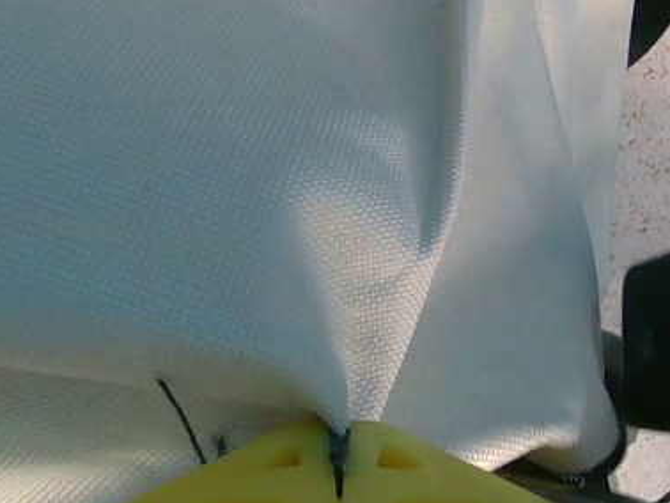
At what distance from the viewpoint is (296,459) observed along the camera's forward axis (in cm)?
8.1

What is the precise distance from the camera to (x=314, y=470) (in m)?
0.077

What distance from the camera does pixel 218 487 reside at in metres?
0.073

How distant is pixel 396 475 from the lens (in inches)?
2.99

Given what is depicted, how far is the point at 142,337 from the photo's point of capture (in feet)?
0.268

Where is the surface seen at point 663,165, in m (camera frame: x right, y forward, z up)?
(0.167, 0.347, 0.044)

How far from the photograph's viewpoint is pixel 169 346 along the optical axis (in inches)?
3.24

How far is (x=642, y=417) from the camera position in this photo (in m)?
0.165

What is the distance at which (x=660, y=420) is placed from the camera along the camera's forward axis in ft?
0.522

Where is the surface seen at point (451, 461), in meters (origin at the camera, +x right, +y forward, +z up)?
(0.013, 0.079, -0.024)

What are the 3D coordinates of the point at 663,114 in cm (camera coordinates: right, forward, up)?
(16.5, 34.1, 6.9)

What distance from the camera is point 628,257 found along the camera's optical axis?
34.1cm

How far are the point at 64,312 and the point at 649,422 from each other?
0.450 feet
